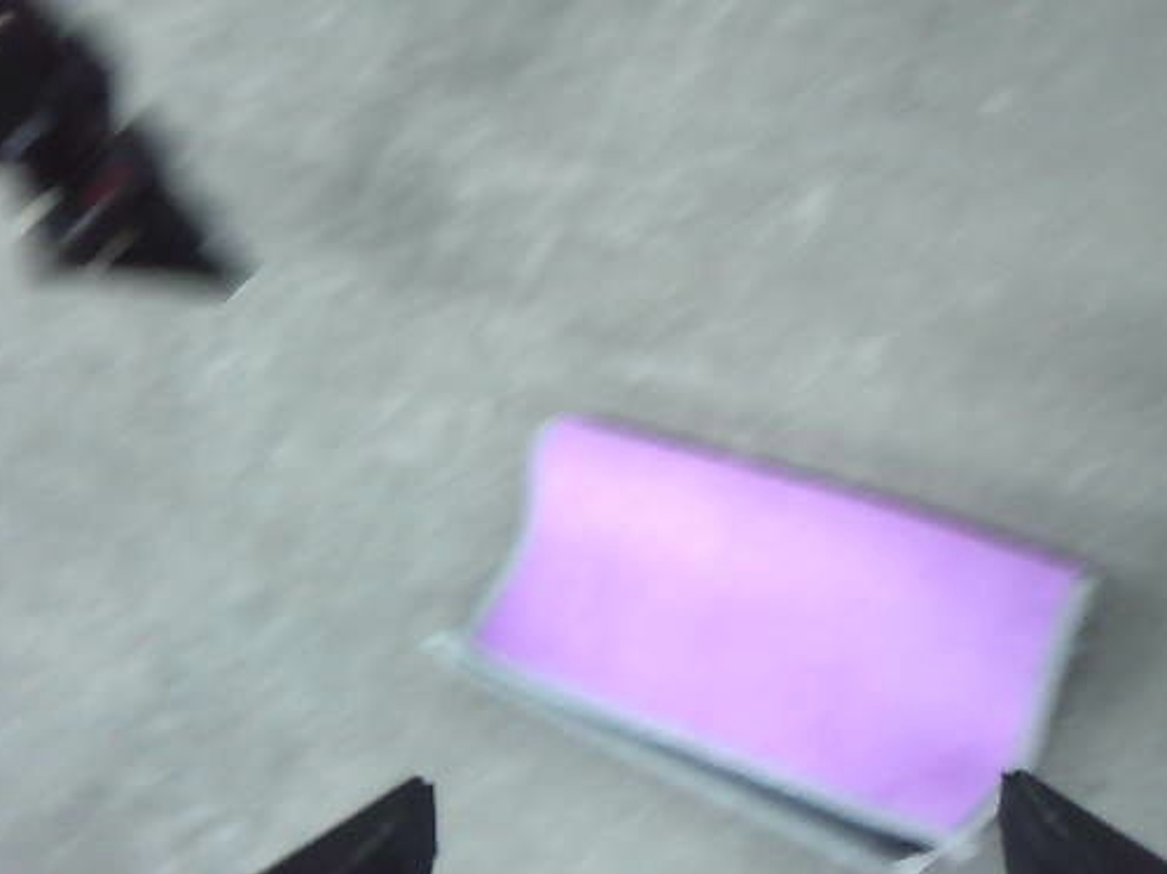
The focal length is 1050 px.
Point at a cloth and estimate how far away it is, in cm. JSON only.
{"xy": [777, 634], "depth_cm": 40.8}
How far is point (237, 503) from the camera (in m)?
0.535
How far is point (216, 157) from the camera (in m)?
0.633
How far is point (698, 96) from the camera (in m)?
0.518
